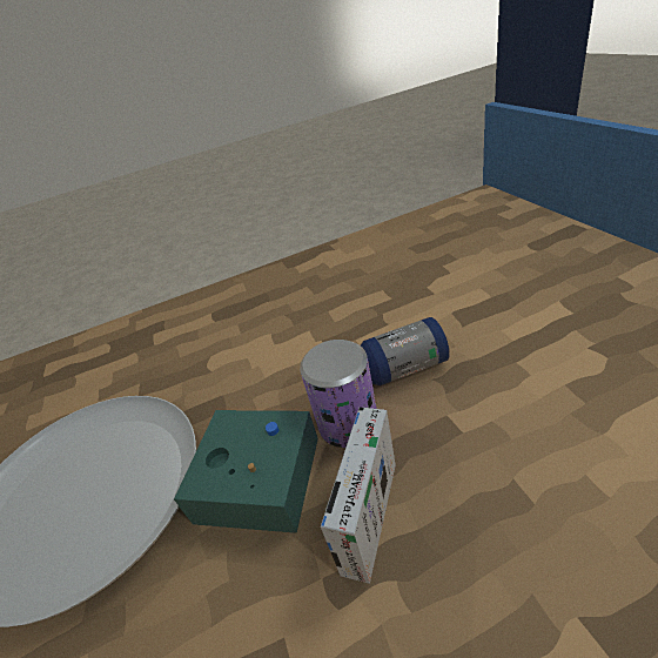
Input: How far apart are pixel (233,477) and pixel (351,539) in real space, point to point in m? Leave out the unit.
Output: 0.16
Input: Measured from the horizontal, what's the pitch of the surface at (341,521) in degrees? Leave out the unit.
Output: 0
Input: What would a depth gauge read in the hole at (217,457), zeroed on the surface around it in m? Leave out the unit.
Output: 0.01
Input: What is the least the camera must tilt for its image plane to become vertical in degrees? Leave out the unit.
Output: 38
